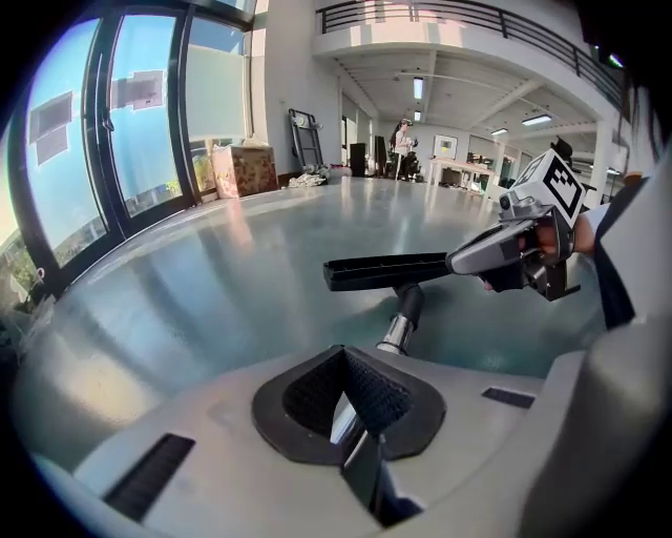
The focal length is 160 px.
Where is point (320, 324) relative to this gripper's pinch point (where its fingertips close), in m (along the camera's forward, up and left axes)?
(0.136, -0.037, 0.039)

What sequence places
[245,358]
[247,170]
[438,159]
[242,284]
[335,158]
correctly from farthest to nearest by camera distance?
[335,158]
[438,159]
[247,170]
[242,284]
[245,358]

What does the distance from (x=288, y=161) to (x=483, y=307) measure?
2622 millimetres

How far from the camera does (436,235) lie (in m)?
0.529

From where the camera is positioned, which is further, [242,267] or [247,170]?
[247,170]

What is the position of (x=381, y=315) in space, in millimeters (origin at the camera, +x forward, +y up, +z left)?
(258, -81, -71)

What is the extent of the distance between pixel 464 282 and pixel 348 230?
388mm

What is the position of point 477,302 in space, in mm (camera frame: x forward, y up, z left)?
(266, -71, -285)

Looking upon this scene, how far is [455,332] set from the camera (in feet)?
0.722

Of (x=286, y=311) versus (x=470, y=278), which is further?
(x=470, y=278)

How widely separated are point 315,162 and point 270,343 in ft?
9.323

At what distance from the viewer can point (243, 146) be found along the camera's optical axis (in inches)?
46.60

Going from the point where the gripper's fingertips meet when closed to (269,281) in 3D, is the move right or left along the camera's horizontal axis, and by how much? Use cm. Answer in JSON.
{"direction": "left", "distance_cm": 16.3}

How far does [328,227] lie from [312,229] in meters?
0.059

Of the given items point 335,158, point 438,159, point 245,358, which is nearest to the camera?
point 245,358

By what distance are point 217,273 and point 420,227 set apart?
0.706 metres

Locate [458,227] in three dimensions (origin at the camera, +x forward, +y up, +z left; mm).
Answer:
(622, 186, -545)

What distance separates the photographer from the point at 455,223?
26.34 inches

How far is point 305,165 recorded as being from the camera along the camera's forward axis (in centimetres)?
211.7

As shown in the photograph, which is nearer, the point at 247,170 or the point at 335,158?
the point at 247,170

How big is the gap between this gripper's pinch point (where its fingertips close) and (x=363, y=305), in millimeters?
172

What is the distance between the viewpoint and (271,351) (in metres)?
0.204

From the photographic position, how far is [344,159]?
405.5 centimetres

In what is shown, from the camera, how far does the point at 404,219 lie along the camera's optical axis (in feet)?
2.194

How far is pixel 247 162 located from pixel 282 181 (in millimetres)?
763

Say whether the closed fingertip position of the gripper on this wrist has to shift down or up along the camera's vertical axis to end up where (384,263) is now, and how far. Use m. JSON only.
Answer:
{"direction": "up", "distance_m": 0.061}

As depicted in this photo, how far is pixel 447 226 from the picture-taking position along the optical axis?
24.53 inches
